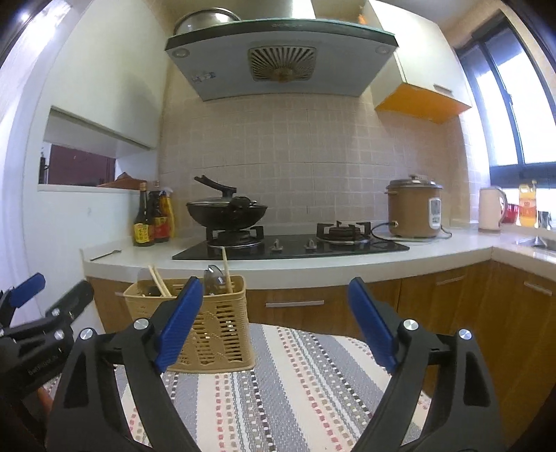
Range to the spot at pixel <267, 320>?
Roughly 50.6 cm.
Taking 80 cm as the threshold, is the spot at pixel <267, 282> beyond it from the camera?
No.
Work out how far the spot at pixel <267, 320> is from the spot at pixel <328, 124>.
Roughly 97.8 cm.
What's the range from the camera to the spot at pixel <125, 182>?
Roughly 82.9 cm.
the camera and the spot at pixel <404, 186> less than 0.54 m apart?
No.
